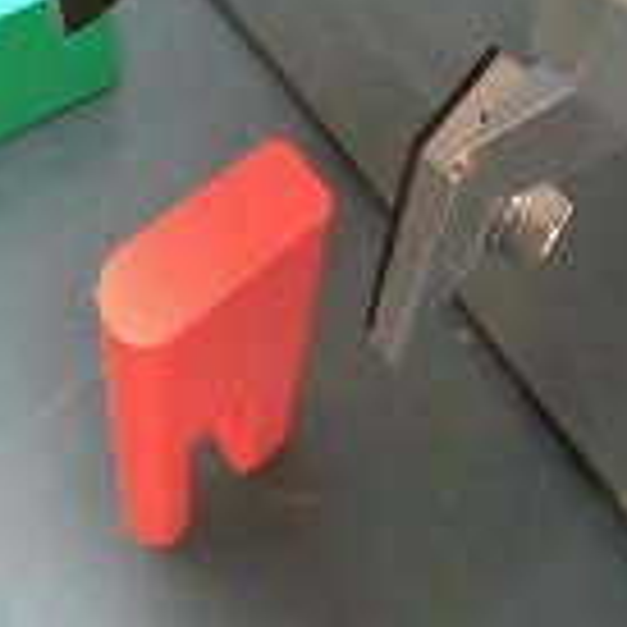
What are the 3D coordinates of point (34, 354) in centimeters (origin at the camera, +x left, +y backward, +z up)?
(10.8, -26.5, -1.2)

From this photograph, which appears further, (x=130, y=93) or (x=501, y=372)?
(x=130, y=93)

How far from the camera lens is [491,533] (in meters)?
0.266

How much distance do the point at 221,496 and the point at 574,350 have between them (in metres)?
0.134

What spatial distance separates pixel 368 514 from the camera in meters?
0.261

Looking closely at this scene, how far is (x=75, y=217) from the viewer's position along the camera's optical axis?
295 mm

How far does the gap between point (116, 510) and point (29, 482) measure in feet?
0.106

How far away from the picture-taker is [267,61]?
13.77 inches

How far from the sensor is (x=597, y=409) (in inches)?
10.76

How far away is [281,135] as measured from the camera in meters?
0.332

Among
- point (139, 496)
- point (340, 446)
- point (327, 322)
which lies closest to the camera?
point (139, 496)

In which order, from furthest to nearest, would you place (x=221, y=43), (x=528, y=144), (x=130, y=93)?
(x=221, y=43)
(x=130, y=93)
(x=528, y=144)

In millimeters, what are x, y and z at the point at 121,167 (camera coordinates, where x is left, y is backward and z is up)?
(86, -310, 49)

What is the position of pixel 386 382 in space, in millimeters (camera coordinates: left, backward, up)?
(-27, -285, -20)

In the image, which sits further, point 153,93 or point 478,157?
point 153,93

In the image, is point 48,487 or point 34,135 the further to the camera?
point 34,135

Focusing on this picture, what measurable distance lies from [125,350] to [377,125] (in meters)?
0.180

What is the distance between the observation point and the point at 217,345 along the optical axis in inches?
7.13

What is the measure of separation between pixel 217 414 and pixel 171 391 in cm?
3.1

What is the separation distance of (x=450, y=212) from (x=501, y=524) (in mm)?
174

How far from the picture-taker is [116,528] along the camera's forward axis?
0.243m

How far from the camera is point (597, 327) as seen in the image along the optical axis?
27.3cm

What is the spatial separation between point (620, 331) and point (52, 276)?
0.213 meters
